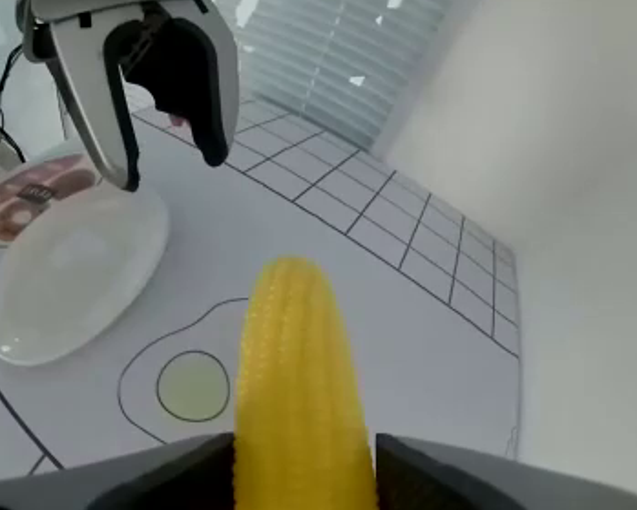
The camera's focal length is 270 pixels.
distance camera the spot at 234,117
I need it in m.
around 0.180 m

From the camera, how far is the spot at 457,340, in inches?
around 10.0 in

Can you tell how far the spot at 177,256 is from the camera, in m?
around 0.213 m

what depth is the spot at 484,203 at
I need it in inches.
around 16.5 in

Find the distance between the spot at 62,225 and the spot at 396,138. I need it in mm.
around 444 mm

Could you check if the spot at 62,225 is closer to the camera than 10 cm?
nope

